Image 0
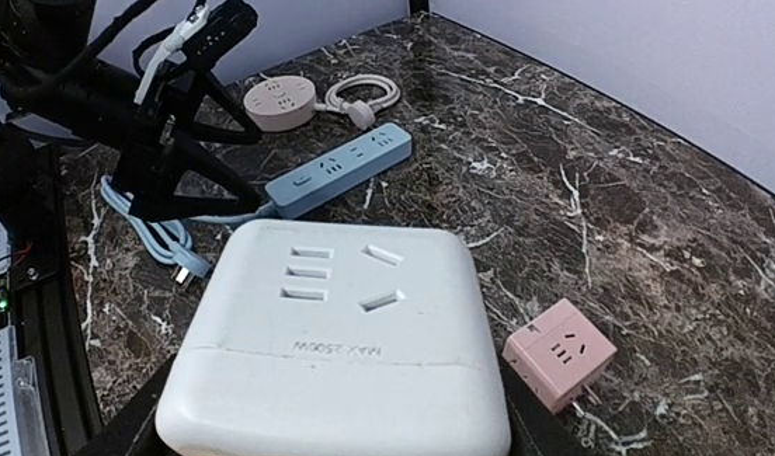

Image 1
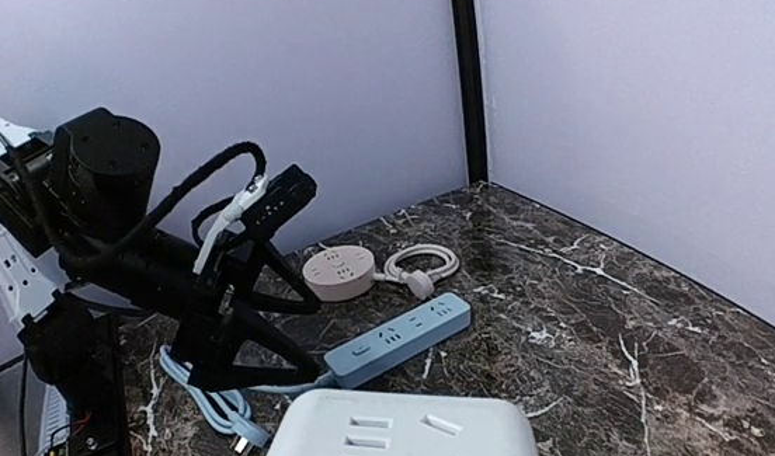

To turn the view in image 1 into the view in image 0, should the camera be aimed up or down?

down

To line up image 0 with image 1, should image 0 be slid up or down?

down

